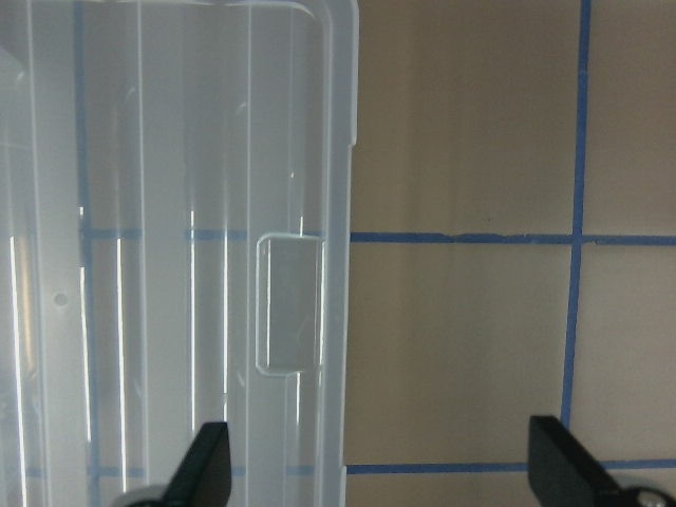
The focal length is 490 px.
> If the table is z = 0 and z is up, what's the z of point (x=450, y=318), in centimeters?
0.0
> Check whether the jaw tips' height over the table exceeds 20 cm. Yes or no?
yes
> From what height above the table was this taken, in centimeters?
47.0
